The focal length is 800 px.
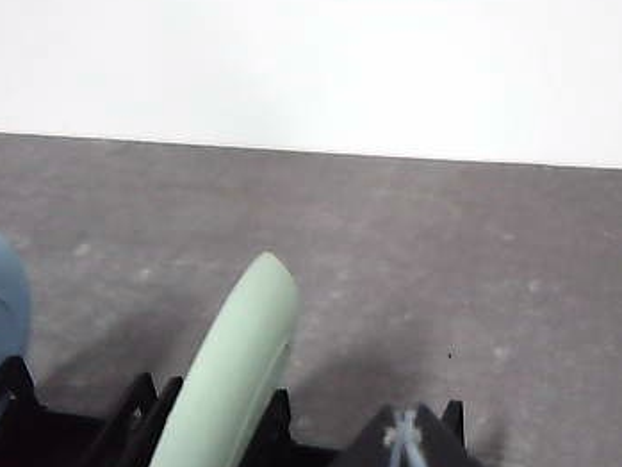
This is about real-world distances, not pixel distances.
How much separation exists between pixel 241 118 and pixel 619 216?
418mm

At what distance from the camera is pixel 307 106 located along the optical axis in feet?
2.85

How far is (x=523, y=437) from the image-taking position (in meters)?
0.54

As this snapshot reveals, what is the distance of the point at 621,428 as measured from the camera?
20.77 inches

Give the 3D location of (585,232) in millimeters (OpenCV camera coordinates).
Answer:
(249, -1, 709)

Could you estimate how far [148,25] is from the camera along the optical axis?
0.88m

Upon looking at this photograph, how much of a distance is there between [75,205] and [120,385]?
0.907 feet

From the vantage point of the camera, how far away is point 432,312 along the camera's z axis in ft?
2.14

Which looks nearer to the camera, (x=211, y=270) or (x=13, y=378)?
(x=13, y=378)

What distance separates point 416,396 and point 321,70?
393 millimetres

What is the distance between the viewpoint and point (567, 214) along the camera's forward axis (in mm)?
734

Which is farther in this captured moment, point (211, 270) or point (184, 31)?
point (184, 31)

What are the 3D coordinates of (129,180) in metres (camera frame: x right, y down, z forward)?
(-0.190, -0.055, 0.883)

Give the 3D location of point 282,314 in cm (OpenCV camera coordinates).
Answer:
(-1.5, 4.2, 42.2)

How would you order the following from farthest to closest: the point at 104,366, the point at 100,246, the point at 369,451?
1. the point at 100,246
2. the point at 104,366
3. the point at 369,451

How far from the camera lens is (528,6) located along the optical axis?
0.74m

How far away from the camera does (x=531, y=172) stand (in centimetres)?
80.3

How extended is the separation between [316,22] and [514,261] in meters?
0.32

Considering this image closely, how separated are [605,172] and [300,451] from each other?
1.462ft

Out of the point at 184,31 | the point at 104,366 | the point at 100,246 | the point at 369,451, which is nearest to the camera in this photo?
the point at 369,451

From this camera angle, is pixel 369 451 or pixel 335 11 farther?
pixel 335 11

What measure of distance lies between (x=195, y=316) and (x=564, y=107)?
408 mm

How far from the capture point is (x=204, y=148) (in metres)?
0.92
